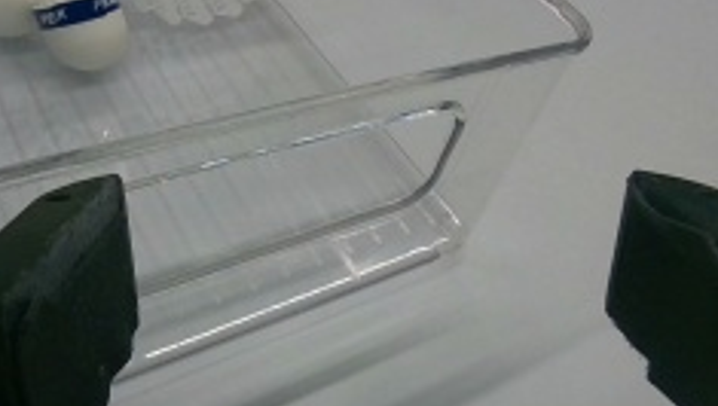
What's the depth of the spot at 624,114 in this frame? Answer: 282 mm
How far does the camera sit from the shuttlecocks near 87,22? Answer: 200 mm
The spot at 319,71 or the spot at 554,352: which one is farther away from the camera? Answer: The spot at 319,71
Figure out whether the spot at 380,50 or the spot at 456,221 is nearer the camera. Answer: The spot at 456,221
